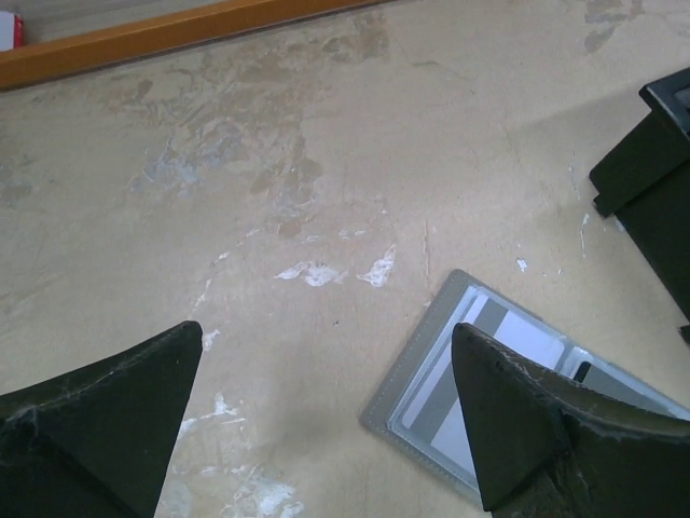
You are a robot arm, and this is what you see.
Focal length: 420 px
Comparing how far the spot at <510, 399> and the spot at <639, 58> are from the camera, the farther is the spot at <639, 58>.
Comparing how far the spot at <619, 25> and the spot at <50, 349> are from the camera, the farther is the spot at <619, 25>.
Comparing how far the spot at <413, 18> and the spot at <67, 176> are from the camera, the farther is the spot at <413, 18>.
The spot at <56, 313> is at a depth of 248 mm.
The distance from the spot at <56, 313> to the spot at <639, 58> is 434 mm.
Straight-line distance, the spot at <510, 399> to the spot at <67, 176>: 303 mm.
